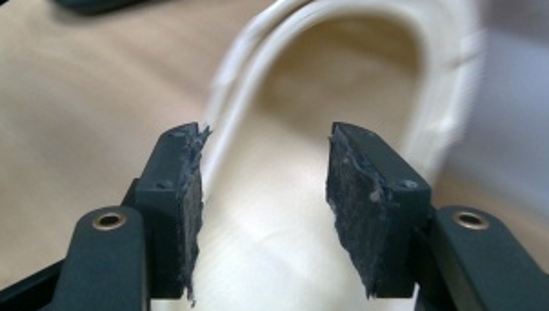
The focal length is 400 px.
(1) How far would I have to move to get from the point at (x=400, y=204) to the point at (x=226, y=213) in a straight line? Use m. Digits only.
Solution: 0.151
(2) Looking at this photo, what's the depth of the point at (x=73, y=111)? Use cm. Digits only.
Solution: 26.8
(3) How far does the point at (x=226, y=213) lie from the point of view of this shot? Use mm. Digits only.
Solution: 216
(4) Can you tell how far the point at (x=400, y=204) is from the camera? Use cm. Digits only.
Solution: 7.5
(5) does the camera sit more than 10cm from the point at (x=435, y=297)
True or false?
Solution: False
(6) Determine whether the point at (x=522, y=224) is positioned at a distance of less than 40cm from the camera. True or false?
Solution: True
